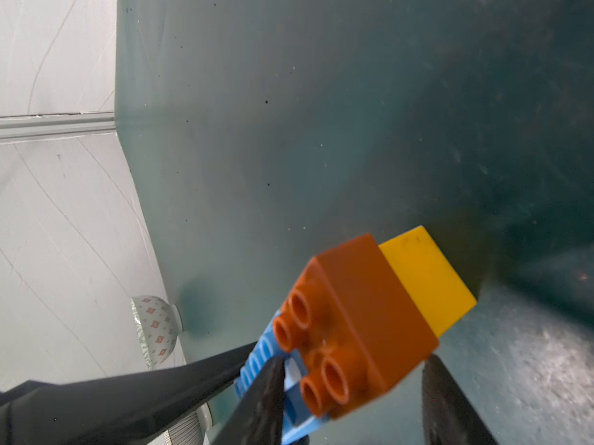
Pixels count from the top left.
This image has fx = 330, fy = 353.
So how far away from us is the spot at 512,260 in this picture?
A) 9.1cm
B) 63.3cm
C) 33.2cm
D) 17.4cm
A)
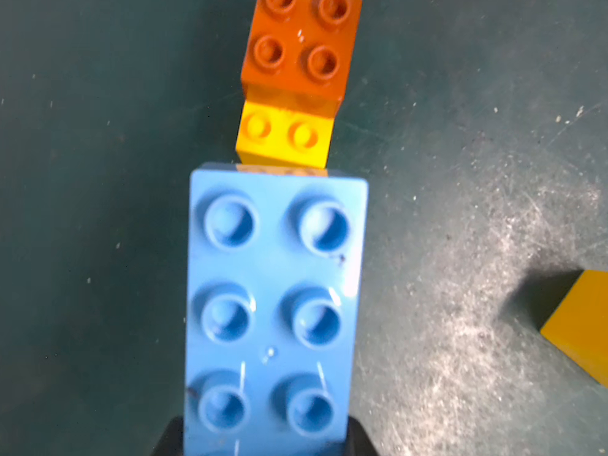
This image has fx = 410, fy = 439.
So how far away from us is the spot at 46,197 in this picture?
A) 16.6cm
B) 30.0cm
A)
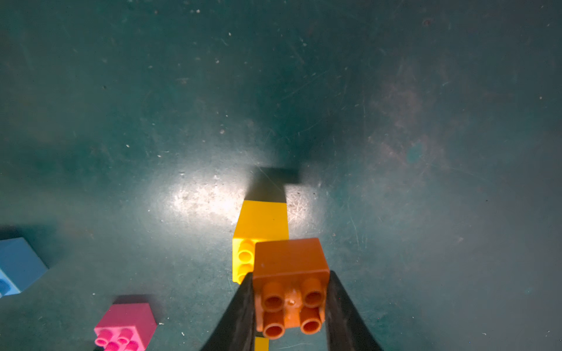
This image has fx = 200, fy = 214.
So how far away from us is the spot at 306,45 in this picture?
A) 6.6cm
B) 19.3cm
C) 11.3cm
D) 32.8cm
C)
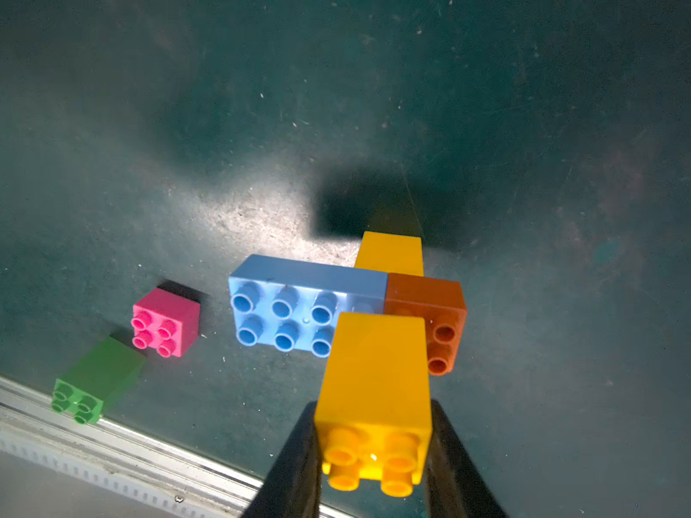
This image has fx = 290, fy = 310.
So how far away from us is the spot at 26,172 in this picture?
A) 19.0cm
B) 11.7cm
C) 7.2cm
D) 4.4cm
A)
